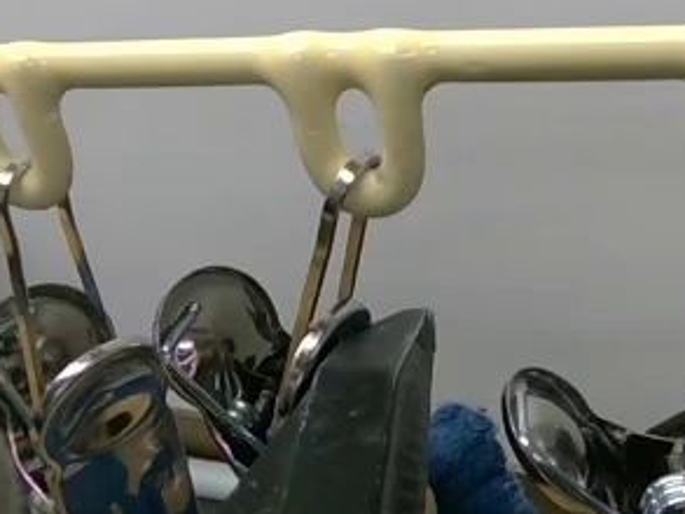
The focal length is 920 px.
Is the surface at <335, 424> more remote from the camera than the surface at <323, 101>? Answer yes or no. No
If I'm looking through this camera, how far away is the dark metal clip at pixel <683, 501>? 8.8 centimetres
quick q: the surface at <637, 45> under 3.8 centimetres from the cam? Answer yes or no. No
